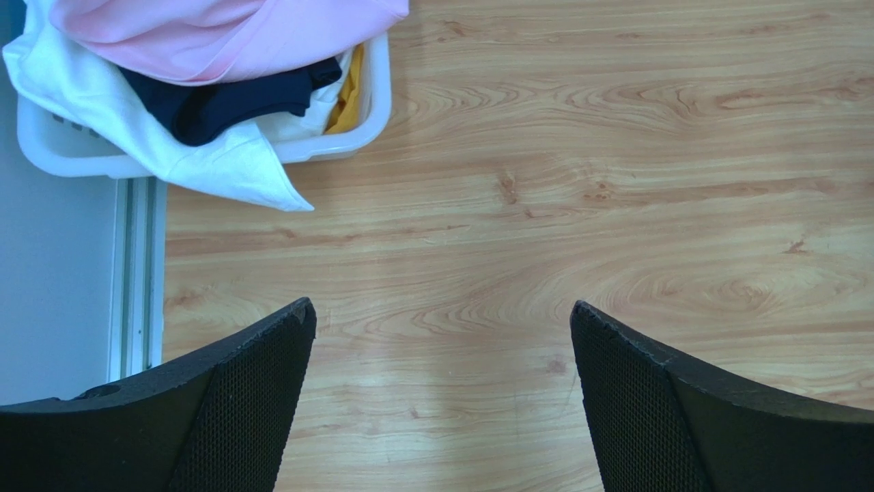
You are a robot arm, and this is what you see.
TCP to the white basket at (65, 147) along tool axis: 17.1 cm
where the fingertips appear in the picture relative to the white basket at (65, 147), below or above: below
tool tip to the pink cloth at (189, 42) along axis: 22.2 cm
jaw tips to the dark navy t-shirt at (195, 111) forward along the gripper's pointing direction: 18.5 cm
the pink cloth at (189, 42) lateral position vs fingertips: 17.6 cm left
